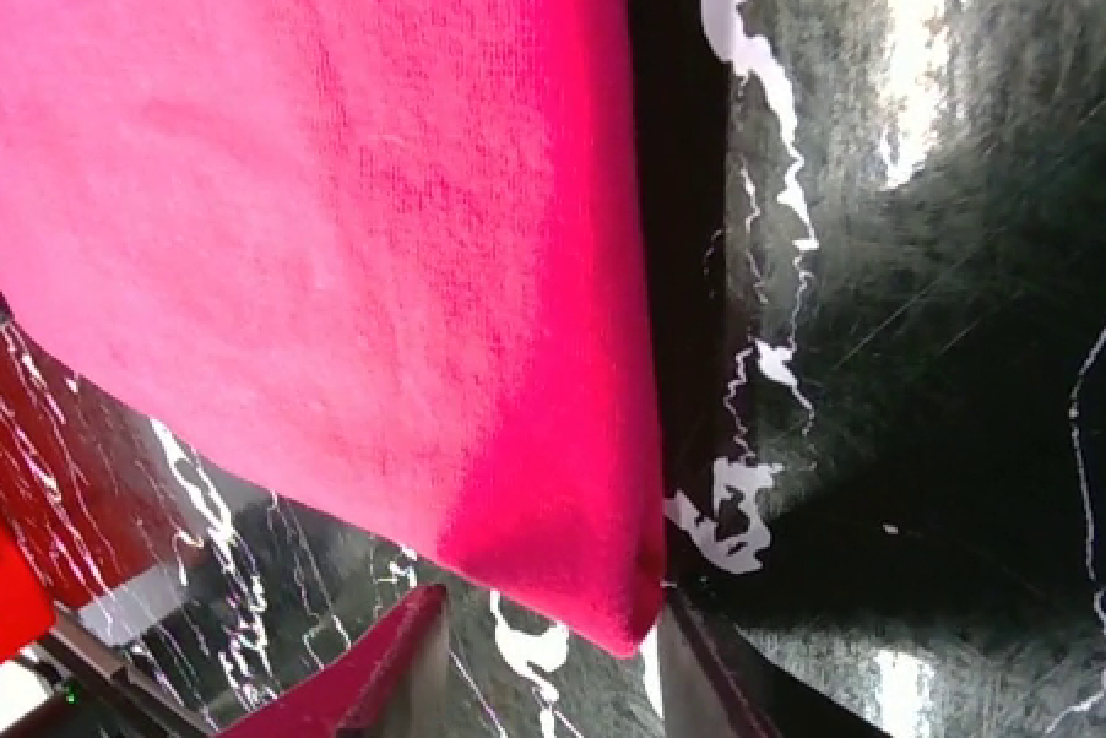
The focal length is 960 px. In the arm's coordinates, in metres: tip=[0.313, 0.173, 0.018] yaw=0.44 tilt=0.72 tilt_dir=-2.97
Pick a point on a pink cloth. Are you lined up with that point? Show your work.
Pink cloth: pixel (273, 148)
Going straight down, the gripper lands at: (552, 603)
Offset right in the picture ~ -0.038 m
Offset up in the picture ~ 0.065 m
Picture right, in the arm's axes = (cos(yaw), sin(yaw)) = (cos(0.44), sin(0.44)) = (0.905, 0.426)
Picture up, in the arm's axes = (-sin(yaw), cos(yaw)) = (-0.426, 0.905)
Move = offset right * picture right + offset up * picture up = -0.038 * (0.905, 0.426) + 0.065 * (-0.426, 0.905) = (-0.062, 0.043) m
New position = tip + move = (0.313, 0.173) + (-0.062, 0.043) = (0.251, 0.216) m
Distance to move = sqrt((-0.062)**2 + 0.043**2) = 0.075 m
Lined up (within 0.02 m)? 0.075 >= 0.02, so no
